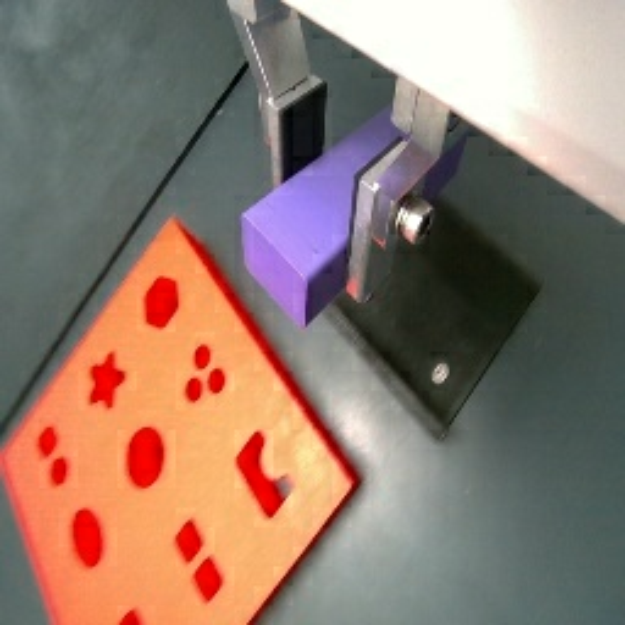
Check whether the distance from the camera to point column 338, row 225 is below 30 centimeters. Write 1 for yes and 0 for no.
1
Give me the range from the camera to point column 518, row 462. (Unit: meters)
0.270 meters
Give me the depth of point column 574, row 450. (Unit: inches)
10.3 inches
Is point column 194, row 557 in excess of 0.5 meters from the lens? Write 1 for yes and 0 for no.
0
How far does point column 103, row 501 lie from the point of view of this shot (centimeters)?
30.6 centimeters
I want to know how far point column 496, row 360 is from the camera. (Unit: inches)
11.3 inches
